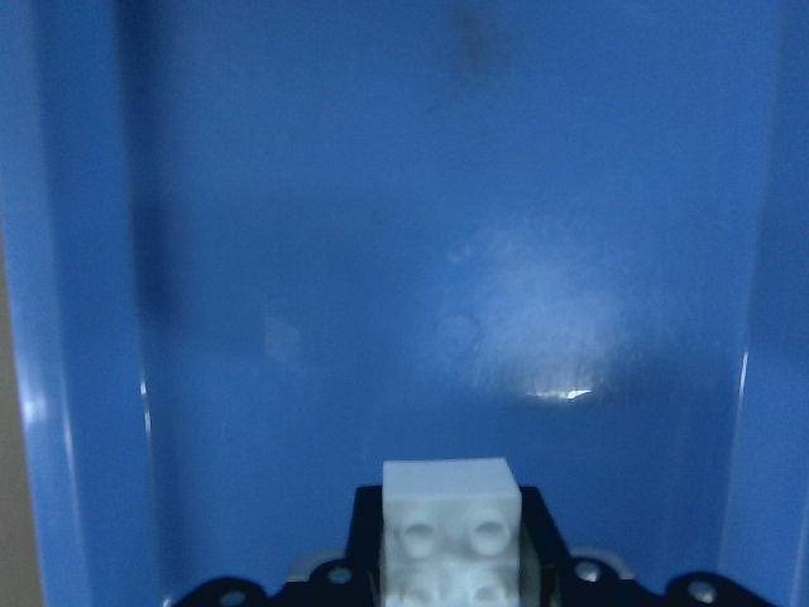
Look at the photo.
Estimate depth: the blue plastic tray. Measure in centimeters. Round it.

18 centimetres

